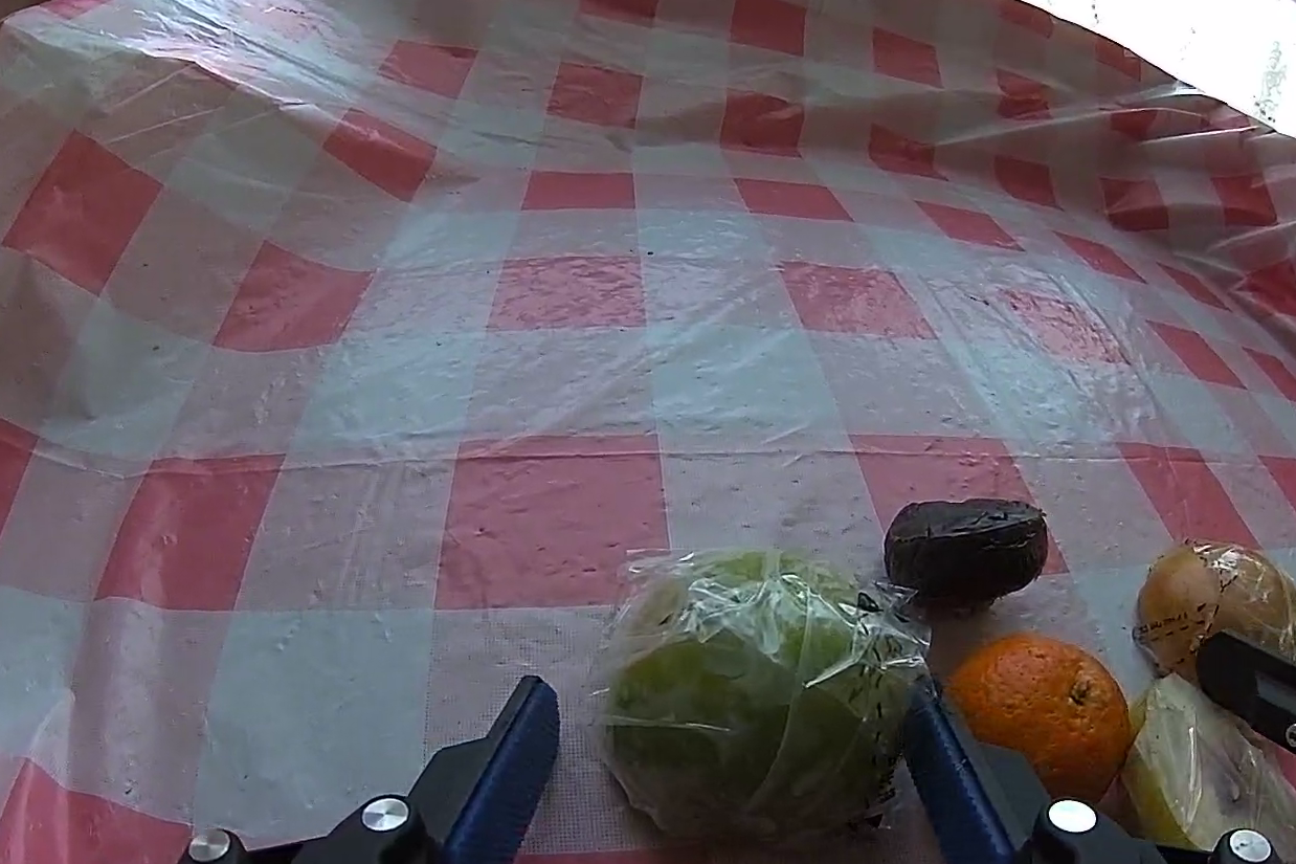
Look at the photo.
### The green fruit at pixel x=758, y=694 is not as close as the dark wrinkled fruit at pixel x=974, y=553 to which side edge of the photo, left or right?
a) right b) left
a

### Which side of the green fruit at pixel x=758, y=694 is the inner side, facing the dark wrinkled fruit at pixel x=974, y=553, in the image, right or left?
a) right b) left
a

